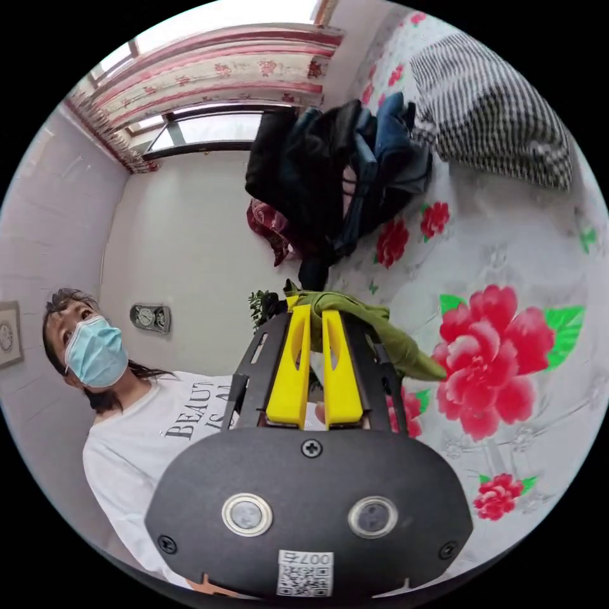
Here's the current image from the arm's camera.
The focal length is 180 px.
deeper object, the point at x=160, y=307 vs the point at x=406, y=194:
The point at x=160, y=307.
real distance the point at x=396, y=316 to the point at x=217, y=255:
2.09 m.
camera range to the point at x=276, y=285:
2.08 m.
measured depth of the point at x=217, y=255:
1.95 m.
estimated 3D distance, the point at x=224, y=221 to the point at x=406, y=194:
2.11 m.
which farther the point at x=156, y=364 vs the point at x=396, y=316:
The point at x=156, y=364.
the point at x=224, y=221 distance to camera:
1.91 m.
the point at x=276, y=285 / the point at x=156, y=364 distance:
2.07 m.
